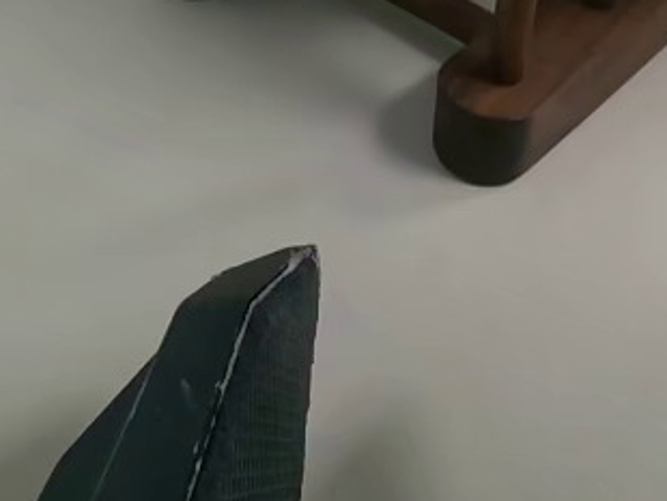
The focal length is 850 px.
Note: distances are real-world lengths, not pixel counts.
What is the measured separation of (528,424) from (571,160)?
7.2 centimetres

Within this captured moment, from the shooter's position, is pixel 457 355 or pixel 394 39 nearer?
pixel 457 355

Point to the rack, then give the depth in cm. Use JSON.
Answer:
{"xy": [612, 50], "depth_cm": 18.7}

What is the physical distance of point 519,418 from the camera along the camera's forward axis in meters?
0.140

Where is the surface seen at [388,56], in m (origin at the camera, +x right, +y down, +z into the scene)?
(0.014, -0.048, 0.207)

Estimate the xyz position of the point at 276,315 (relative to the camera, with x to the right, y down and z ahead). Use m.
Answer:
(-0.005, 0.006, 0.087)

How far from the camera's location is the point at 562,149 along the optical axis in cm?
18.8

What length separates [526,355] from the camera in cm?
15.0

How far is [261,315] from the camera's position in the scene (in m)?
0.081

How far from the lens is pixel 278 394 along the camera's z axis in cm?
8.5

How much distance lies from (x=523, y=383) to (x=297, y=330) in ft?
0.207

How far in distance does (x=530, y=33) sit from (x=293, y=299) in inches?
3.96

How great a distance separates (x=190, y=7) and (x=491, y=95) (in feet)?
0.293

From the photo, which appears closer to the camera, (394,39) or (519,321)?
(519,321)

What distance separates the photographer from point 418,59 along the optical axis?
0.679ft

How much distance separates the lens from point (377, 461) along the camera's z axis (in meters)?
0.137

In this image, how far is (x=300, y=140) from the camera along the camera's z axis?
18.9 cm
